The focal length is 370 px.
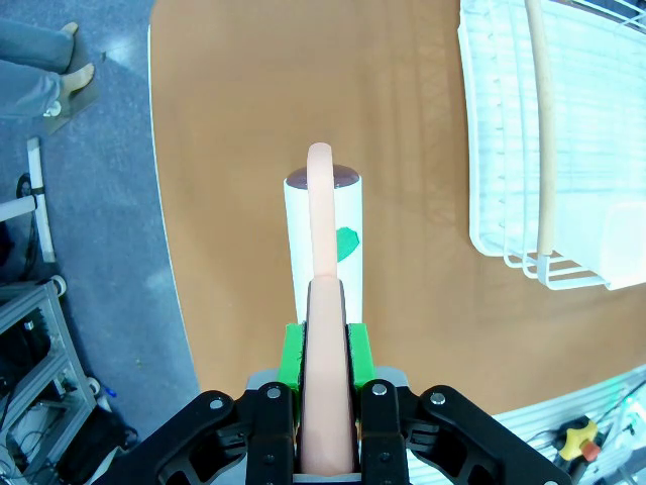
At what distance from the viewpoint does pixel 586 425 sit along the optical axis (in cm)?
57.0

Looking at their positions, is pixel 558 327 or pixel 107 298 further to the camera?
pixel 107 298

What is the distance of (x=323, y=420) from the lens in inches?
3.77

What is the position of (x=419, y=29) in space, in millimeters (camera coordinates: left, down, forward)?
(-104, -234, 334)

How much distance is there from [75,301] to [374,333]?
4.385 ft

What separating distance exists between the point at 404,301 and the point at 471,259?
9.4 cm

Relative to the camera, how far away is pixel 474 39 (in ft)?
1.10

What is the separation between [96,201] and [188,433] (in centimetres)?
132.7

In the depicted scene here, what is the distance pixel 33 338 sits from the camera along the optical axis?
1.09 meters

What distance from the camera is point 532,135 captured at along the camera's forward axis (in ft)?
1.20

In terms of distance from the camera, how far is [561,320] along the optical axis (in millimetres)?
433

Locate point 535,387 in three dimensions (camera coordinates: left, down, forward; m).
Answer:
(-0.324, 0.211, 0.462)

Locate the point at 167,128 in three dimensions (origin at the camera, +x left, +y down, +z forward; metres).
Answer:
(0.165, -0.127, 0.353)

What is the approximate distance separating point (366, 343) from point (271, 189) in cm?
27.4

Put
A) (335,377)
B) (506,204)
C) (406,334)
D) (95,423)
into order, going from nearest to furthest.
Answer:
(335,377) → (506,204) → (406,334) → (95,423)

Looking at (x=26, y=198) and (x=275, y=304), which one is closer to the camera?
(x=275, y=304)

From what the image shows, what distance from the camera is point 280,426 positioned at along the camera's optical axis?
0.09 metres

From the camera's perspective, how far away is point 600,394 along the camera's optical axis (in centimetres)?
58.3

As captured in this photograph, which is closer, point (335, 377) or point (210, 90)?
point (335, 377)

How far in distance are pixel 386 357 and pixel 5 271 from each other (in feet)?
5.47

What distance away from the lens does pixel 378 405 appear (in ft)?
0.30

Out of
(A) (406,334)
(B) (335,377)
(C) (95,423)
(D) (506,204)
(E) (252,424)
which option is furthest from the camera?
(C) (95,423)

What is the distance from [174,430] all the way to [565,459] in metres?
0.86
